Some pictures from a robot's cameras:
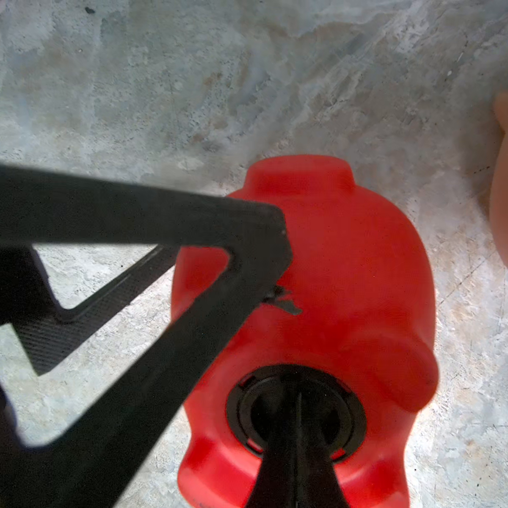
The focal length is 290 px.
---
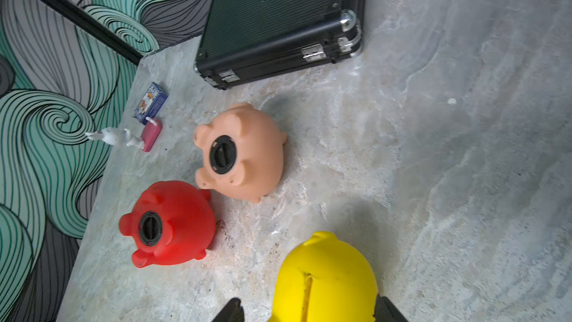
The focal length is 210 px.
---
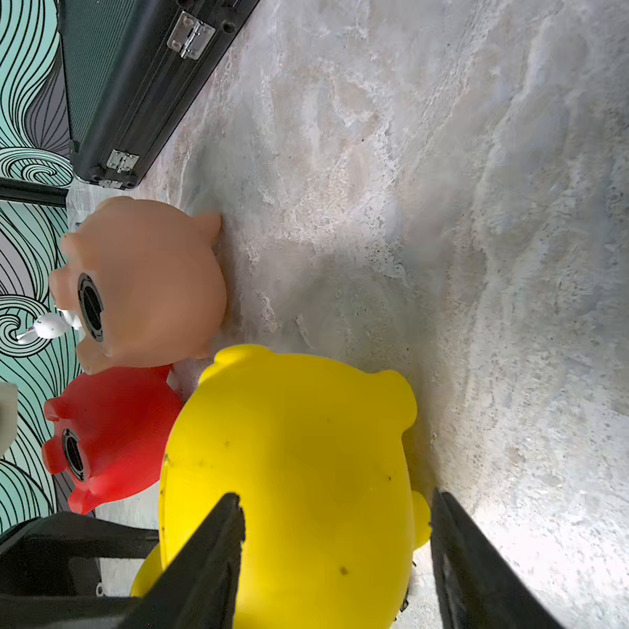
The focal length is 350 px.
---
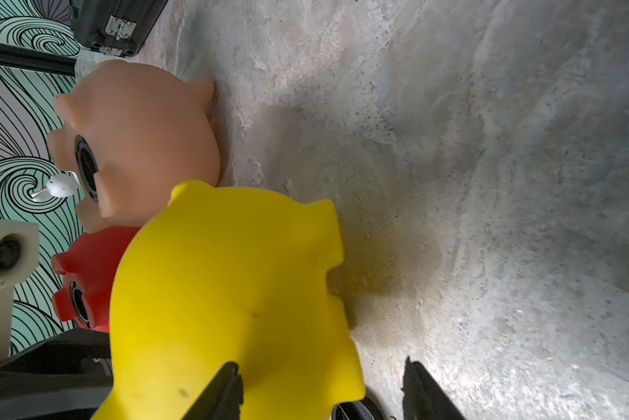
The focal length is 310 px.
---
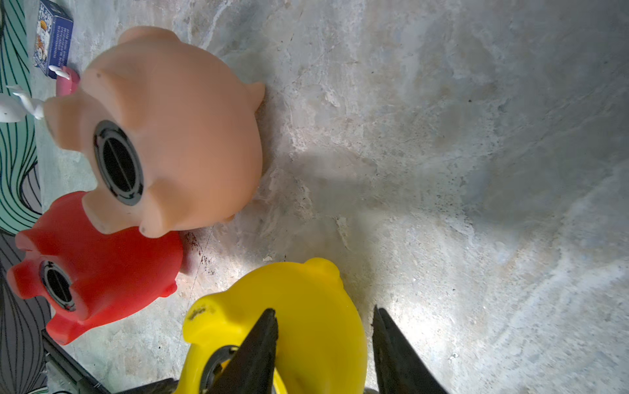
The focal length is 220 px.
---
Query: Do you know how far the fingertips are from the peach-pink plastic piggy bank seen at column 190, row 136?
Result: 0.106 m.
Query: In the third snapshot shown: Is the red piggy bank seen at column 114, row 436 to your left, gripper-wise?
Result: Yes.
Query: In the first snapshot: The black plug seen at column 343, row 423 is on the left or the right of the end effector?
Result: Right.
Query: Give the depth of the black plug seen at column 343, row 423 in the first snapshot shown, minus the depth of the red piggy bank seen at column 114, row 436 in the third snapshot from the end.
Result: -0.207 m.
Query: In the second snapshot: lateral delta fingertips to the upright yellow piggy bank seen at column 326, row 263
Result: Right by 0.019 m.
